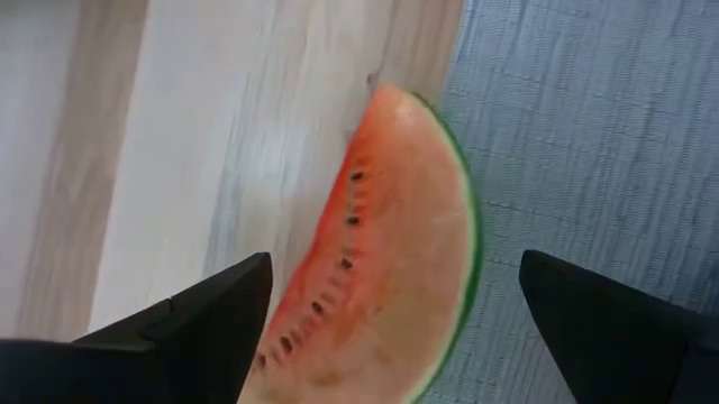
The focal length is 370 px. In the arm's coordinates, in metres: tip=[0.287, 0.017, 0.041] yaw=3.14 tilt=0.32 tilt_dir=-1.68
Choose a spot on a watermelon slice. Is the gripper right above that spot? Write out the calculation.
Watermelon slice: pixel (387, 258)
Where the gripper would land: (390, 259)
Error right in the image ≈ -0.001 m
Error up in the image ≈ 0.000 m
Image right, in the arm's axes = (cos(yaw), sin(yaw)) = (cos(3.14), sin(3.14)) = (-1.000, 0.002)
Image up, in the arm's axes = (-sin(yaw), cos(yaw)) = (-0.002, -1.000)
Move = error right · image right + error up · image up = -0.001 · (-1.000, 0.002) + 0.000 · (-0.002, -1.000) = (0.001, 0.000) m
Target = tip + move = (0.287, 0.017) + (0.001, 0.000) = (0.288, 0.017) m
Length of the move = √(0.001² + 0.000²) = 0.001 m
Lined up (within 0.02 m)? 0.001 < 0.02, so yes
